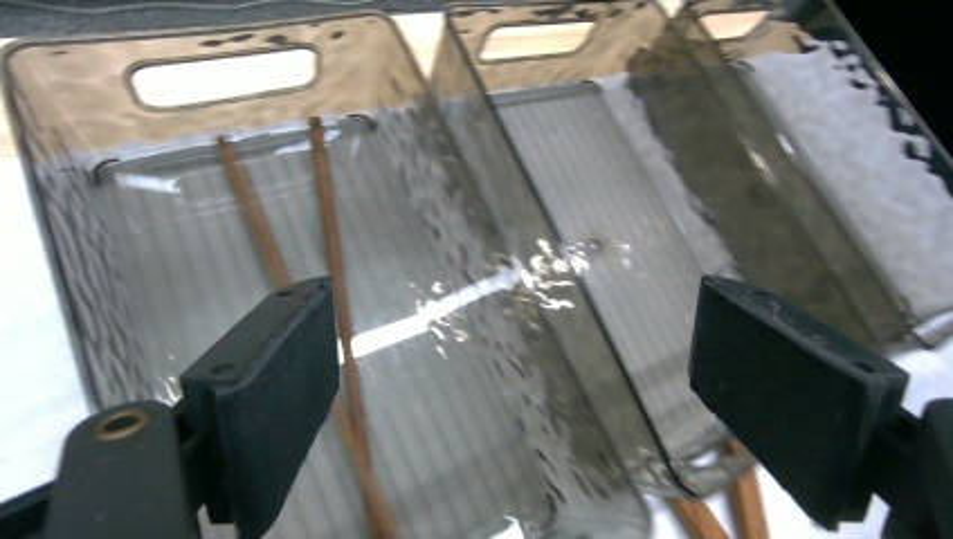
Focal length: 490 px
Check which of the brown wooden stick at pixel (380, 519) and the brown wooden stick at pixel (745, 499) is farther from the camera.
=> The brown wooden stick at pixel (745, 499).
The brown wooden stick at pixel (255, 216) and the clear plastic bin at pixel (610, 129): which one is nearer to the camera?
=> The brown wooden stick.
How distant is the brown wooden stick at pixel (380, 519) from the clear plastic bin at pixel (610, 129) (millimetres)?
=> Approximately 298 millimeters.
